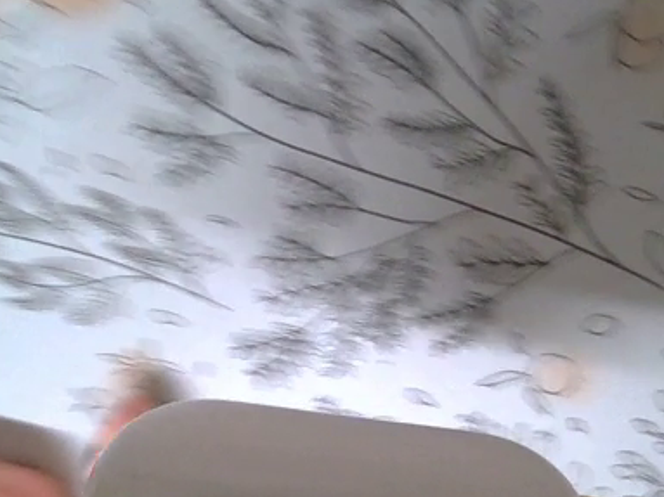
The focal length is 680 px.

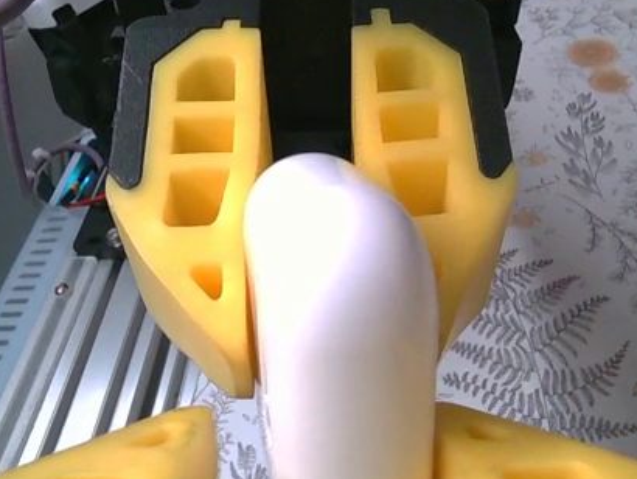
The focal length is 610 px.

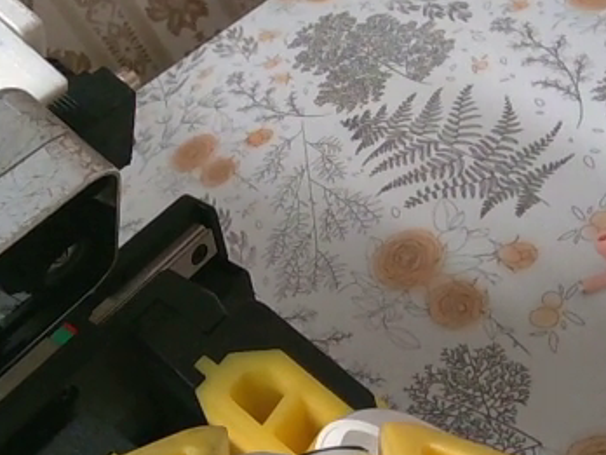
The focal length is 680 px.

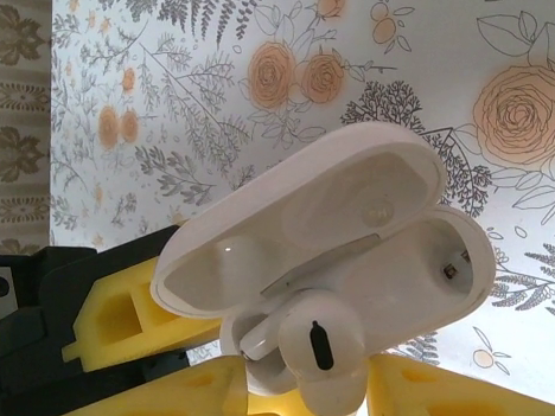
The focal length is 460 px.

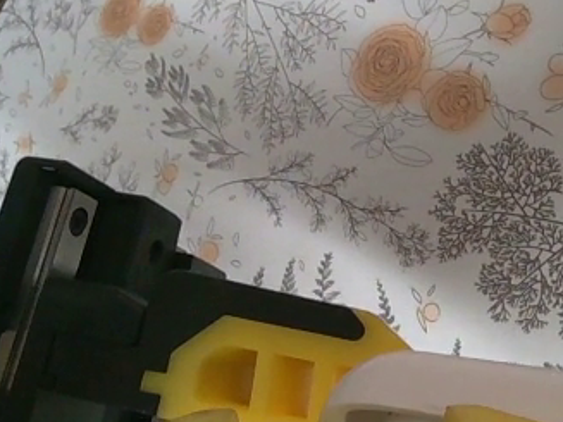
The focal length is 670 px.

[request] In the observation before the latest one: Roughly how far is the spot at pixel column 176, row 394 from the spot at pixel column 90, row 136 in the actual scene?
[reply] Best guess: 43.0 cm.
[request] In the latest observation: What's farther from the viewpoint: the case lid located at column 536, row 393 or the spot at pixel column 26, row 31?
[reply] My answer is the spot at pixel column 26, row 31.
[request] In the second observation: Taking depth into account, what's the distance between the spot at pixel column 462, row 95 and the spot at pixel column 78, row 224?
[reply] About 41.1 cm, straight-line.
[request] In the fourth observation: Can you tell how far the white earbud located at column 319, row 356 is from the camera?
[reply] The camera is 8.8 cm from the white earbud located at column 319, row 356.
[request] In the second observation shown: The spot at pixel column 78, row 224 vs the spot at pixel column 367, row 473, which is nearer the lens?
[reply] I'd say the spot at pixel column 367, row 473.
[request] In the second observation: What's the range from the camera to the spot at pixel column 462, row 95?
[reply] The spot at pixel column 462, row 95 sits about 10.5 cm away.
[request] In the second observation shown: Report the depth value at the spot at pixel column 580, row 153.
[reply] I'd estimate 42.0 cm.
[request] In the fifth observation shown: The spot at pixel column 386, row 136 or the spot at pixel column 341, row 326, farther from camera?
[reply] The farther one is the spot at pixel column 386, row 136.
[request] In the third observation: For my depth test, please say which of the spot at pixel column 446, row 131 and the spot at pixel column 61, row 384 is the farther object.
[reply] The spot at pixel column 446, row 131, by depth.
